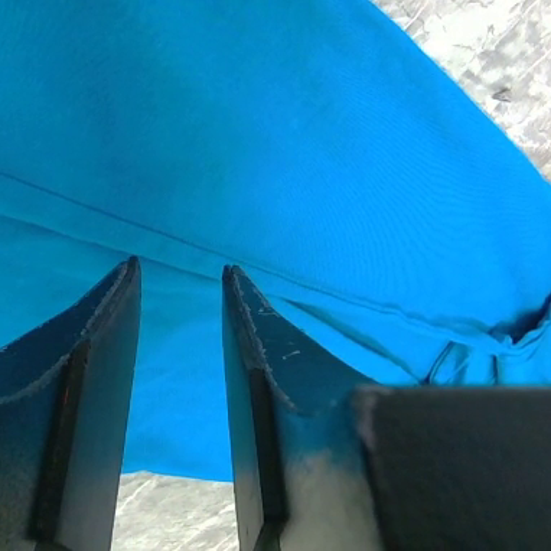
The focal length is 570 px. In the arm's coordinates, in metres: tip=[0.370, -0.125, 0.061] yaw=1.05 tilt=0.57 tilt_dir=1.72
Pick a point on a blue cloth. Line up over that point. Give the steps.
Blue cloth: at (29, 71)
Spot straight below the gripper: (119, 193)
Offset right in the picture ≈ -0.023 m
Offset up in the picture ≈ 0.044 m
Picture right, in the arm's axes = (cos(yaw), sin(yaw)) = (cos(1.05), sin(1.05)) = (0.498, 0.867)
Picture up, in the arm's axes = (-sin(yaw), cos(yaw)) = (-0.867, 0.498)
Move = offset right * picture right + offset up * picture up = -0.023 * (0.498, 0.867) + 0.044 * (-0.867, 0.498) = (-0.050, 0.002) m
Target = tip + move = (0.370, -0.125) + (-0.050, 0.002) = (0.320, -0.123) m
Length of the move = sqrt((-0.050)^2 + 0.002^2) = 0.050 m
Lined up before the move (within 0.02 m)? 0.050 >= 0.02, so no
